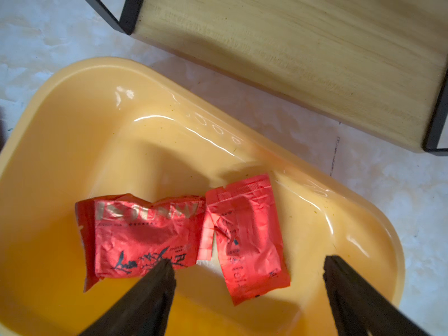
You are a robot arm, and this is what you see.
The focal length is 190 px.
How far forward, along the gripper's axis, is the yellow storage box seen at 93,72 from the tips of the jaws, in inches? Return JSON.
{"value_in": 2.3}
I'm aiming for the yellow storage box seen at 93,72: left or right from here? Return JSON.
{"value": "left"}
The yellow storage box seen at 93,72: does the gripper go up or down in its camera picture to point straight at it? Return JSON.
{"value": "up"}
